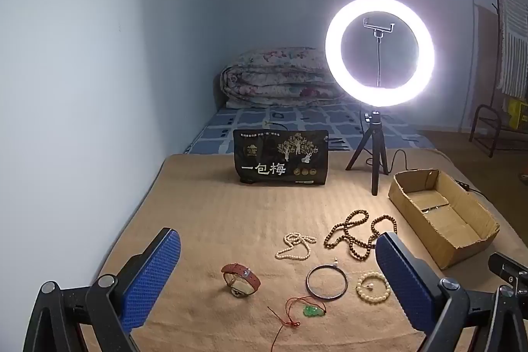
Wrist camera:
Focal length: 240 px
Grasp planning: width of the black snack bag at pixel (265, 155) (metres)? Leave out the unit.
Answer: 0.13
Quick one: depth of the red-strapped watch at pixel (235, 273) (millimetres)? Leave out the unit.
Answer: 322
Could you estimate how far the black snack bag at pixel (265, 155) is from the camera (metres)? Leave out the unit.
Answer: 0.60
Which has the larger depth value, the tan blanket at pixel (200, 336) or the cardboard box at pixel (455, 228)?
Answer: cardboard box
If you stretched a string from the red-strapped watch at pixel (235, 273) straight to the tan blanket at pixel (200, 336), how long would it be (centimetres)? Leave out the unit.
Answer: 12
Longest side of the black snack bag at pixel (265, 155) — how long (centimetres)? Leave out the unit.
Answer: 24
